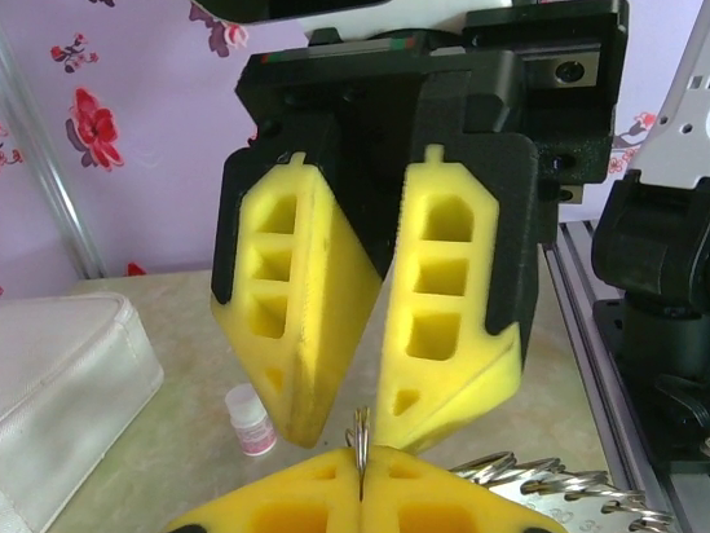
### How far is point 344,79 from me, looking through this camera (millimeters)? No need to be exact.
121

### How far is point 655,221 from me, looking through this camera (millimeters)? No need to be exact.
317

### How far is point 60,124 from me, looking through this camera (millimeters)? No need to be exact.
761

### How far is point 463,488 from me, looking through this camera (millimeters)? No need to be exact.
73

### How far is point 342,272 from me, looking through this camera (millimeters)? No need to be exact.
131

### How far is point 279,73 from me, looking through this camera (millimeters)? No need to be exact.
130

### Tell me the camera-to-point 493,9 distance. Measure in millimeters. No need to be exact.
118

